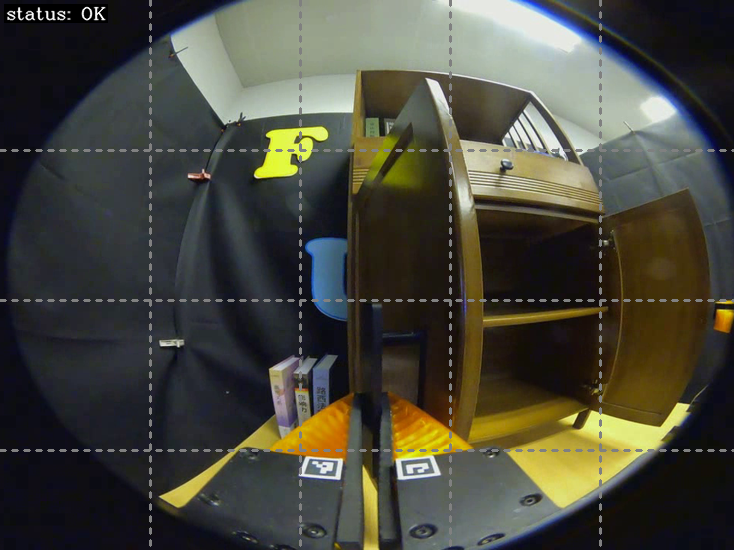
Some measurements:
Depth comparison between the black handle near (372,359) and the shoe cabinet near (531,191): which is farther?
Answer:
Between the black handle near (372,359) and the shoe cabinet near (531,191), the more distant from the lens is the shoe cabinet.
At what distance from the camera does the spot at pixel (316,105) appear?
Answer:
The z-distance from the camera to the spot at pixel (316,105) is 101.0 centimeters.
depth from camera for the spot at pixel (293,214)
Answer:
The distance between the camera and the spot at pixel (293,214) comes out to 86.7 centimeters.
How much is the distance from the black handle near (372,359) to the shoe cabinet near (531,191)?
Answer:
The vector from the black handle near (372,359) to the shoe cabinet near (531,191) has a length of 47.8 centimeters.
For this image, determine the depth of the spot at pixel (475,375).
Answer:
In this image, the depth of the spot at pixel (475,375) is roughly 11.0 centimeters.
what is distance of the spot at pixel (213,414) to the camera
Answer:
The depth of the spot at pixel (213,414) is 65.5 centimeters.
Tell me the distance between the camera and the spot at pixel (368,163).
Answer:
The spot at pixel (368,163) sits 40.7 centimeters from the camera.
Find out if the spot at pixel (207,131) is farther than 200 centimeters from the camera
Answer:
nope
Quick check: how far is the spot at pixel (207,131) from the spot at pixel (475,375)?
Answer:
The actual distance between the spot at pixel (207,131) and the spot at pixel (475,375) is close to 133.5 centimeters.
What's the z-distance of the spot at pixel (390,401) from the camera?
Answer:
The camera is separated from the spot at pixel (390,401) by 11.4 centimeters.
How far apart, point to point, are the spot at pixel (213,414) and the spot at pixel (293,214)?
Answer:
distance from the spot at pixel (213,414) to the spot at pixel (293,214) is roughly 94.5 centimeters
